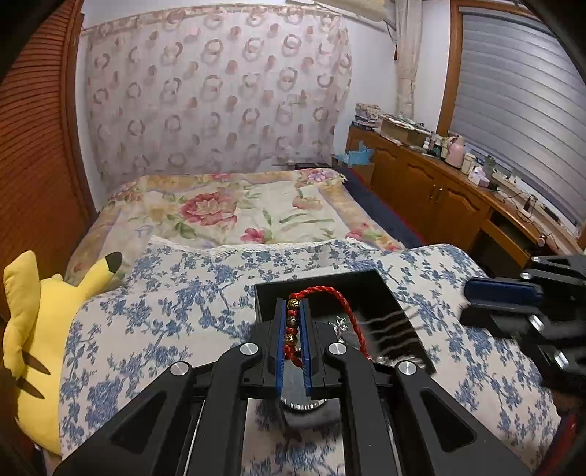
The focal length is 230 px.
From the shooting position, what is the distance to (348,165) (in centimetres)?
168.9

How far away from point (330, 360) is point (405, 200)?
5.542 feet

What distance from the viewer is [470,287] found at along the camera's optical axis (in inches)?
4.09

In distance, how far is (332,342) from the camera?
86mm

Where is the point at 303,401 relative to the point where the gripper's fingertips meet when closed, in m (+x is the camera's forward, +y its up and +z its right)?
(0.031, -0.096, 0.010)

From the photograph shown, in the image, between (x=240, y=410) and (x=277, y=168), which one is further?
(x=277, y=168)

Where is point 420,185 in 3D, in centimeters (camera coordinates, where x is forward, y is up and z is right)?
(133.8, 44.5, 88.7)

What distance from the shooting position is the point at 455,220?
3.674 feet

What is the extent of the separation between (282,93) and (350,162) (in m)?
0.828

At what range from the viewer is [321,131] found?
6.079 ft

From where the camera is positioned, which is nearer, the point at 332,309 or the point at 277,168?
the point at 332,309

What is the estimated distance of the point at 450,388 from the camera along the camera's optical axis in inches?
6.61

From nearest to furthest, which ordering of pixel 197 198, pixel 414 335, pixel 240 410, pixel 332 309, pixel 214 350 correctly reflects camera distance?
pixel 240 410 < pixel 414 335 < pixel 214 350 < pixel 332 309 < pixel 197 198

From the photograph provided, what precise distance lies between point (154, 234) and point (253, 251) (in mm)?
397

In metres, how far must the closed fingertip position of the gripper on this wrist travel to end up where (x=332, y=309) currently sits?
0.113

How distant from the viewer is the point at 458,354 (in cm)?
20.1

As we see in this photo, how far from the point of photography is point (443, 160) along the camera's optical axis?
1.333m

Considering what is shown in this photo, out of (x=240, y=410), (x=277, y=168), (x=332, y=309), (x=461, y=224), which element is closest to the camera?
(x=240, y=410)

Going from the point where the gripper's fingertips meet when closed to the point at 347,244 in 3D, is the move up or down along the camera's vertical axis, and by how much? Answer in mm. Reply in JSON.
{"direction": "up", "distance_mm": 50}

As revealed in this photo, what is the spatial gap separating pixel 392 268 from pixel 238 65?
1.852 m

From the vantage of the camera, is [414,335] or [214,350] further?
[214,350]

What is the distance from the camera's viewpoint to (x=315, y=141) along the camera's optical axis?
190.8 cm

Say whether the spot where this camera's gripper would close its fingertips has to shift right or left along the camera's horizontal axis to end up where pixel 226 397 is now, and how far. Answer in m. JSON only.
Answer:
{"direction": "left", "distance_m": 0.020}

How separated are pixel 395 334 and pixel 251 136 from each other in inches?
75.37

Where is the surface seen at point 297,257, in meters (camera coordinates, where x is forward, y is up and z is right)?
(0.707, -0.025, 0.016)

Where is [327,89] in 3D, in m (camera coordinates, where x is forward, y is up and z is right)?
(1.602, 1.404, 0.306)

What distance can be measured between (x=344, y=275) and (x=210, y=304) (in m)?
0.151
